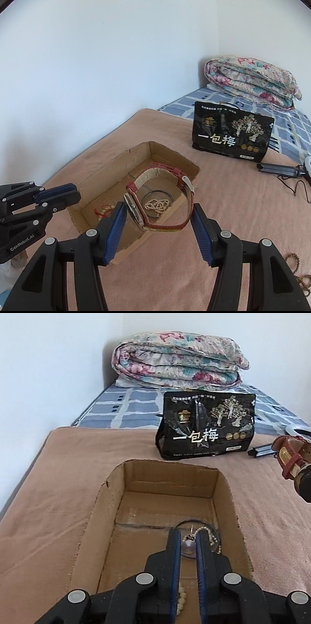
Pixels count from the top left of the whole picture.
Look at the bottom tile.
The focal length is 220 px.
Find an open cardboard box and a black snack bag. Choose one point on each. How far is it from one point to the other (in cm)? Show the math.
Open cardboard box: pixel (101, 512), depth ≈ 26.8 cm
Black snack bag: pixel (207, 423), depth ≈ 47.9 cm
Gap in the image plane ≈ 23.1 cm
Depth gap = 47.9 − 26.8 = 21.1 cm
Distance = √(gap in the image plane² + depth gap²) = √(23.1² + 21.1²) = 31.3 cm
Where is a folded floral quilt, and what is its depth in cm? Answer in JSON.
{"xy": [179, 359], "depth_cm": 103.4}
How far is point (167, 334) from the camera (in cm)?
95.7
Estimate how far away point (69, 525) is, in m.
0.296
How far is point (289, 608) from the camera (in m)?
0.061
